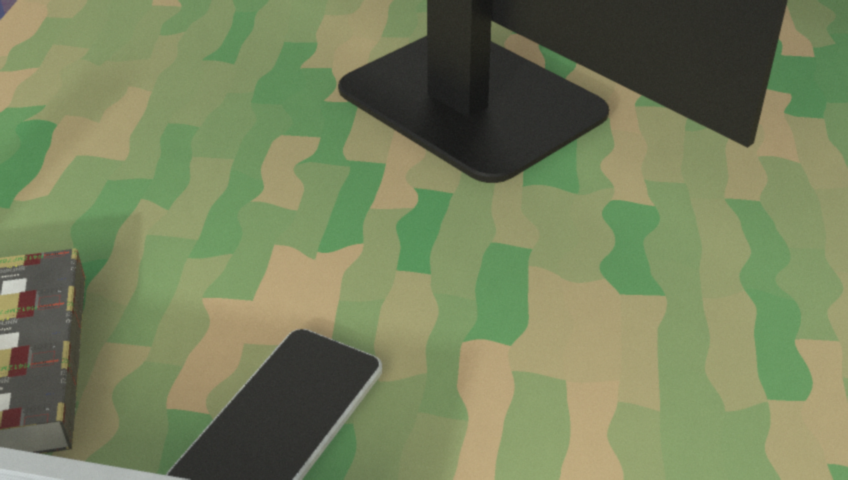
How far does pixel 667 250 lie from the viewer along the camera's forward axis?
2.762 ft

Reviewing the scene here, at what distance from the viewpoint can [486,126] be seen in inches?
37.70

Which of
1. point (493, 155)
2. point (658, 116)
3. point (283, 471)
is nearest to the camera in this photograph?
point (283, 471)

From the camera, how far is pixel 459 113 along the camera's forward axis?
3.195ft

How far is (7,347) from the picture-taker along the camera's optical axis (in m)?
0.726

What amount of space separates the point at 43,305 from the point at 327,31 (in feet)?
1.549

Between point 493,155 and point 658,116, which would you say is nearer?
point 493,155

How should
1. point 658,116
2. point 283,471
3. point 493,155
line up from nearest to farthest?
point 283,471
point 493,155
point 658,116

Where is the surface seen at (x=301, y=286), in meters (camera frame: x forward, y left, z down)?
(0.813, 0.094, 0.036)

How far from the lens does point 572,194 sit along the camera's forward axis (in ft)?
2.944

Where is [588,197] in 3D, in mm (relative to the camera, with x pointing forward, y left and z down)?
(894, -138, -36)

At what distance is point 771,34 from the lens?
0.720m

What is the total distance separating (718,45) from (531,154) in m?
0.214

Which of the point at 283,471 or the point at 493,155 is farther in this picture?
the point at 493,155

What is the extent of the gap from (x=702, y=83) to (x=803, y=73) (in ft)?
1.016

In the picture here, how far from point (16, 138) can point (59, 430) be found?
1.241 ft

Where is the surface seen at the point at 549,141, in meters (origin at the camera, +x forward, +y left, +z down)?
(0.939, -0.111, -0.087)

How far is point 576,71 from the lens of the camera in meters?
1.046

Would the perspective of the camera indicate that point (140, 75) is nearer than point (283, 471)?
No

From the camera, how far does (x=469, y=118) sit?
0.967 meters

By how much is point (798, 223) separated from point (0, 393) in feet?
2.021

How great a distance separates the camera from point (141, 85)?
1033mm

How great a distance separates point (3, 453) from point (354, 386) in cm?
22.8
